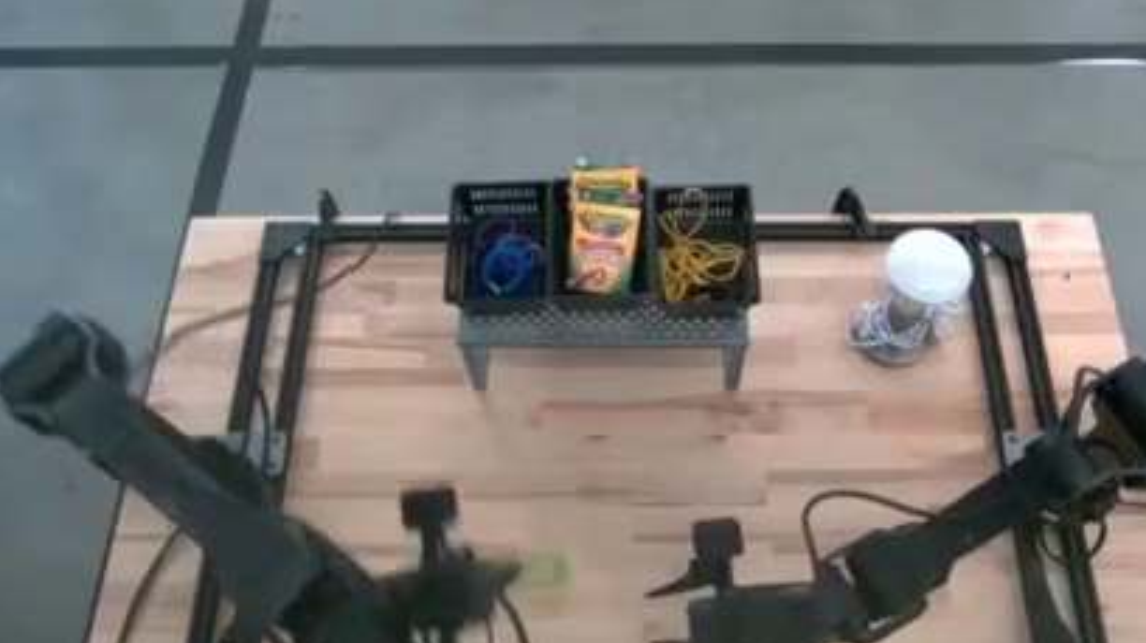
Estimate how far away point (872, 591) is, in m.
0.764
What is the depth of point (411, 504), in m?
0.779
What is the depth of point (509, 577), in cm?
82.0
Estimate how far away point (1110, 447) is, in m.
0.749
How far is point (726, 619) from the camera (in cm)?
78.7
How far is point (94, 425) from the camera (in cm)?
63.2
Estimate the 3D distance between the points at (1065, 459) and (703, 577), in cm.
34.3
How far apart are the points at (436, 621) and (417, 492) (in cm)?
11.4
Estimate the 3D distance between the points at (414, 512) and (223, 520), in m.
0.170
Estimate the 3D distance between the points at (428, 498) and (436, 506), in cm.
1.0
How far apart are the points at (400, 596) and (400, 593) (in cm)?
0.2
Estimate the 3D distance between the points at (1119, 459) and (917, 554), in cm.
18.8
